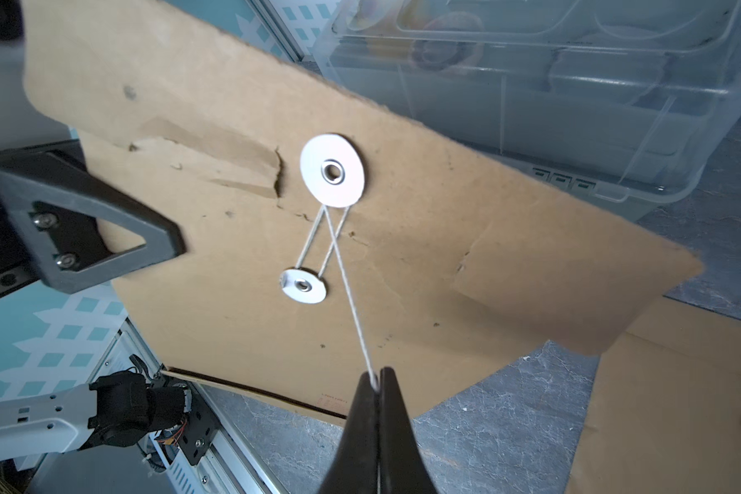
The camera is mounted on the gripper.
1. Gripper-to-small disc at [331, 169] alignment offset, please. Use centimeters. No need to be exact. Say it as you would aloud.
Left: two centimetres; up: six centimetres.
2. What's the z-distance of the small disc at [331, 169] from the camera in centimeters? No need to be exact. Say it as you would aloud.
Ten centimetres.
